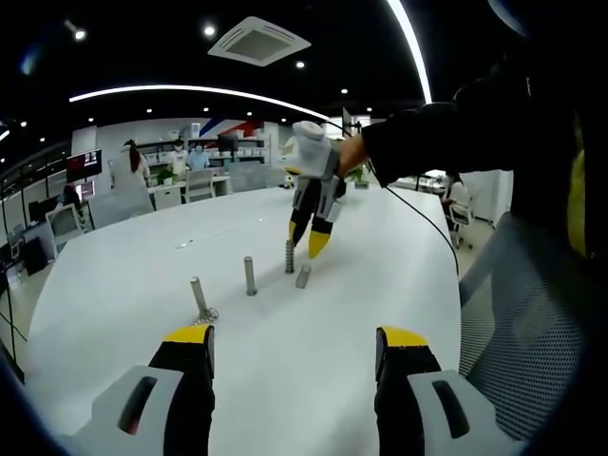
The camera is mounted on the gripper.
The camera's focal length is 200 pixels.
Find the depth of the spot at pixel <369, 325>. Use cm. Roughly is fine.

Somewhere near 22 centimeters.

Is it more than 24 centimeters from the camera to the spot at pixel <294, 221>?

Yes

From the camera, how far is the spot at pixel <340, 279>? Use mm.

I'd estimate 322 millimeters.

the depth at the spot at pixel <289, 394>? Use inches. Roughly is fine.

Roughly 5 inches from the viewpoint.

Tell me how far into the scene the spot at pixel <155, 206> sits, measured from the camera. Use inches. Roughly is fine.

It's roughly 88 inches from the lens.

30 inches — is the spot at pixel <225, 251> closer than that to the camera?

Yes

